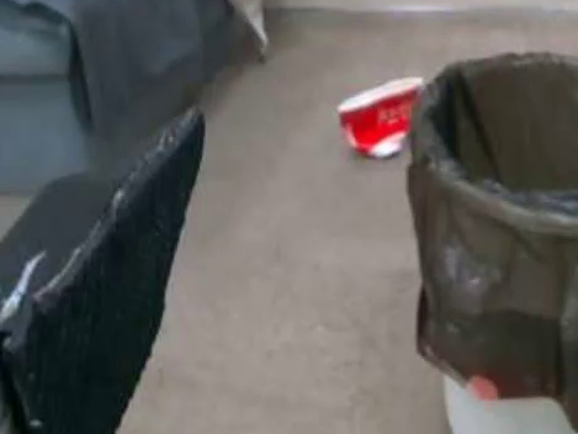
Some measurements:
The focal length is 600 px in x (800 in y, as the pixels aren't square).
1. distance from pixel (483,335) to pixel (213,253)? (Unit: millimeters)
488 mm
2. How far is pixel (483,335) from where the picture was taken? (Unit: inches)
17.7 in
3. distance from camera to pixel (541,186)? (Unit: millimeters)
611 mm
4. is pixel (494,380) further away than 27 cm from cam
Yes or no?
yes
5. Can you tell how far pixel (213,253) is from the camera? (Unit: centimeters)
87.0 cm
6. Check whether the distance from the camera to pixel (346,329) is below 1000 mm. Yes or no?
yes
